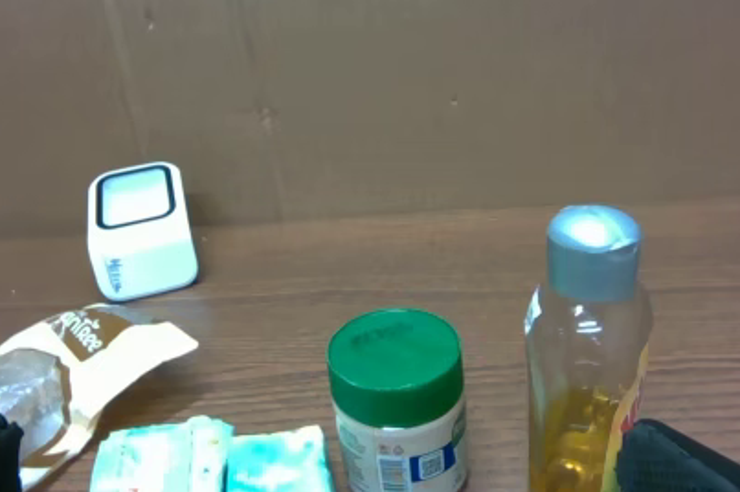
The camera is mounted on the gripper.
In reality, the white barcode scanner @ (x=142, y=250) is 0.087 m wide.
